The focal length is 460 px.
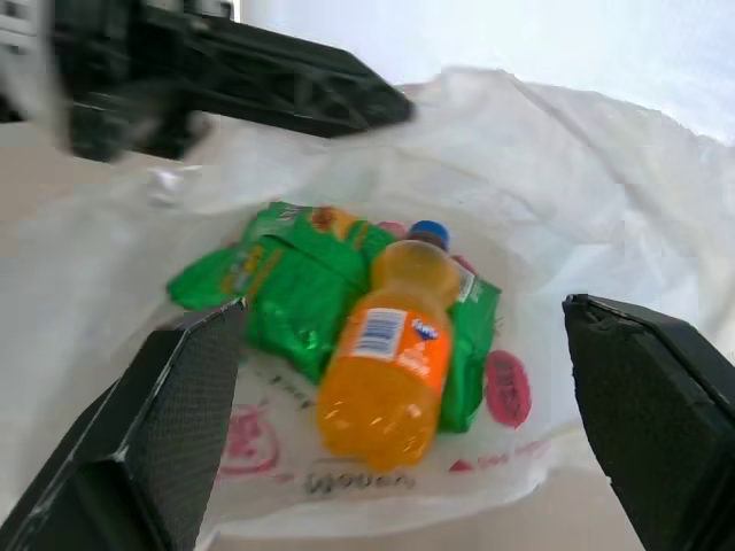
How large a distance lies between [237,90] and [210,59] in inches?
0.45

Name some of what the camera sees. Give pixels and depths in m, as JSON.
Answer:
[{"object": "orange drink bottle", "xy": [388, 361], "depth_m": 0.203}]

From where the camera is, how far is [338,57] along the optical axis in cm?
14.4

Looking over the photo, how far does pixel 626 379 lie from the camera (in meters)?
0.075

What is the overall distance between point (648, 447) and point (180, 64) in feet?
0.498

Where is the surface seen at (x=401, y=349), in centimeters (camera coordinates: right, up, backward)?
(1.8, -3.4, -20.6)

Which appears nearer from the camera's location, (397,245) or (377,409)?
(377,409)

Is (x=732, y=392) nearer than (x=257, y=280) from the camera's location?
Yes

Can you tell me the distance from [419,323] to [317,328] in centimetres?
5.7

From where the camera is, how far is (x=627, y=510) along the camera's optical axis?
75 mm

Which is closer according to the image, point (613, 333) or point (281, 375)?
point (613, 333)

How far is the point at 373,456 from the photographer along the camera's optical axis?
0.202 meters

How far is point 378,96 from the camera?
14.6 centimetres

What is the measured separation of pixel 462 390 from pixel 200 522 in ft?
0.575

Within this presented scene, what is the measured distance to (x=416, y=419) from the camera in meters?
0.196

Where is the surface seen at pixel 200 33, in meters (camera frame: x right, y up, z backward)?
(-0.048, 0.072, -0.135)

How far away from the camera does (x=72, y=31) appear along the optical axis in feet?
0.401

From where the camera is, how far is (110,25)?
0.126m
